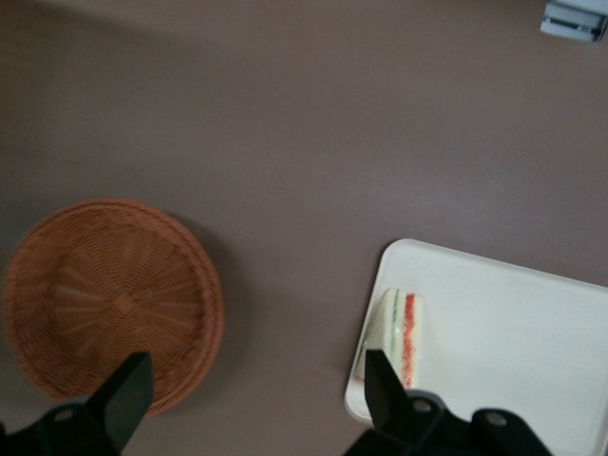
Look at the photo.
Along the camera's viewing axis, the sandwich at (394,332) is 51.2 centimeters out.
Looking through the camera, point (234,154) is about 51.5 centimeters away.
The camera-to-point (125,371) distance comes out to 12.5 centimeters.
